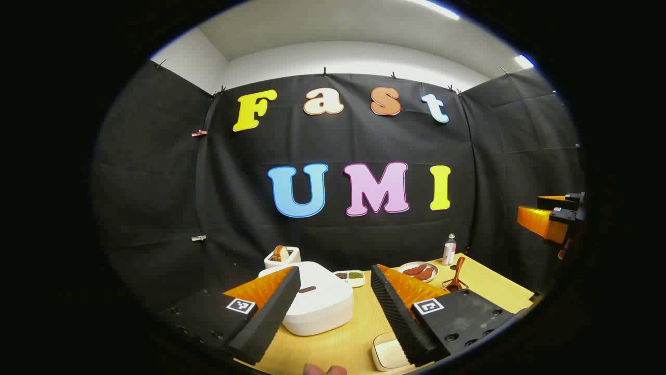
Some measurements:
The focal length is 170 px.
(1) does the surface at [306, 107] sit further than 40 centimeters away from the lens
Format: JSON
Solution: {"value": true}
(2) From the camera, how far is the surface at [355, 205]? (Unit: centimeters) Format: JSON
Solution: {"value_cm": 84.6}
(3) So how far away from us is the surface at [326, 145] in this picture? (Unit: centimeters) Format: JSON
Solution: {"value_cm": 84.9}
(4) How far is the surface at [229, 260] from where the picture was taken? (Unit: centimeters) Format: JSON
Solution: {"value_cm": 81.3}
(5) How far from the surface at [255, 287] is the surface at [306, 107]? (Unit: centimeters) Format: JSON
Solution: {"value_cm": 98.9}
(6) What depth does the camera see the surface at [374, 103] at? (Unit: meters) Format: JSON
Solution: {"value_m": 0.843}
